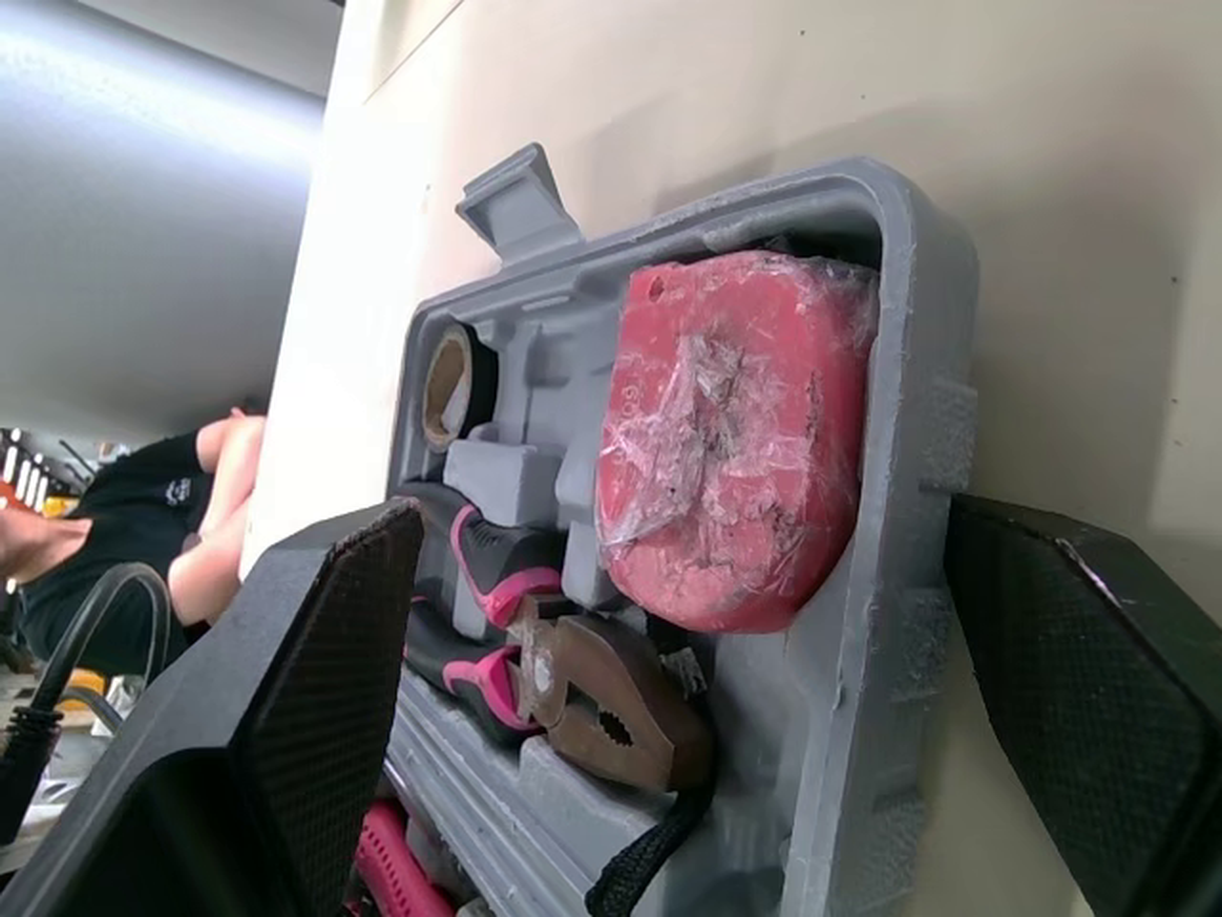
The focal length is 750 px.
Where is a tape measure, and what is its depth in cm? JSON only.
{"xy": [736, 438], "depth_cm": 10.0}
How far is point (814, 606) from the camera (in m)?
0.095
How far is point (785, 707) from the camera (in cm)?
10.9
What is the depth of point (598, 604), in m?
0.144
